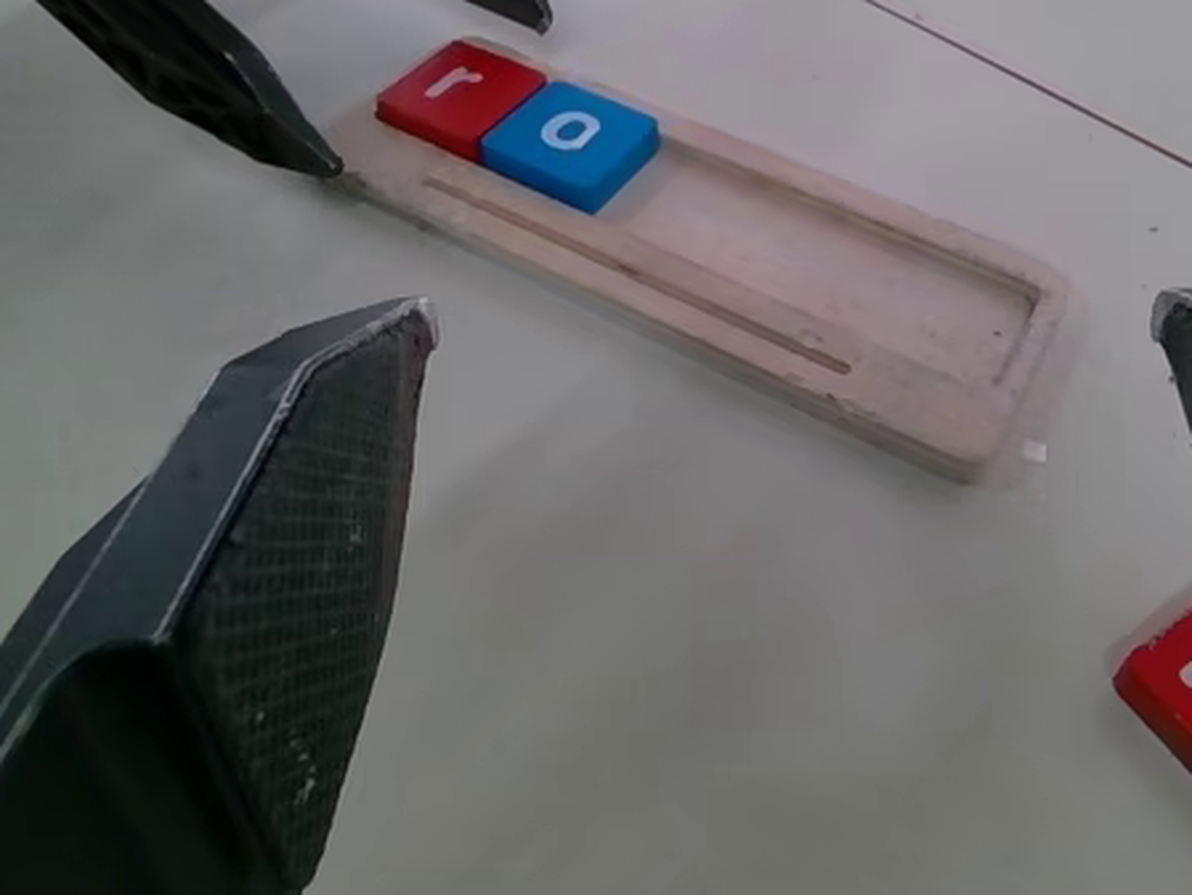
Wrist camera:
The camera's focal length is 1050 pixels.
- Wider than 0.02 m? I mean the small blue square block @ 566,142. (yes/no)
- Yes
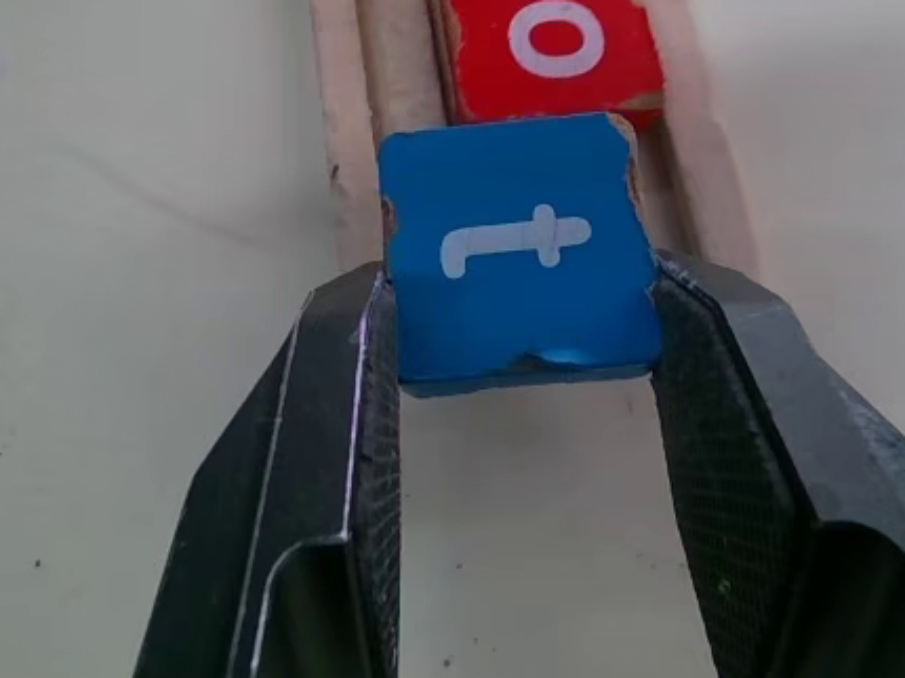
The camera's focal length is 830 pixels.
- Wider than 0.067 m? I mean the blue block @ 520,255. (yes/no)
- No
